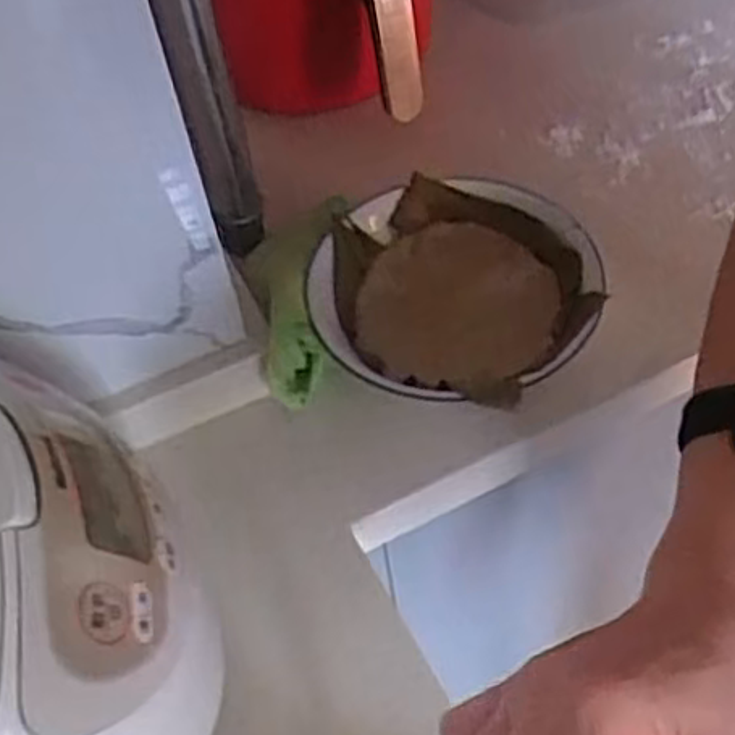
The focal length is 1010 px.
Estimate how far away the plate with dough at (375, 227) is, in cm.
70.0
